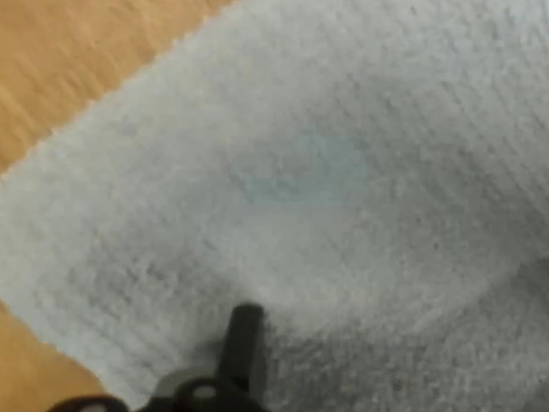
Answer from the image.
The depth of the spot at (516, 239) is 15.7 cm.
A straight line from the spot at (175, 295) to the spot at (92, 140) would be 4.3 cm long.
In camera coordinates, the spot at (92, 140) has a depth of 15.9 cm.
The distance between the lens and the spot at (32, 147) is 16.0 cm.
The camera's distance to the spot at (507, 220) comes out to 15.6 cm.
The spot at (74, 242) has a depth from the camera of 16.0 cm.
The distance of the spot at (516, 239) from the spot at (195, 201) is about 8.2 cm.
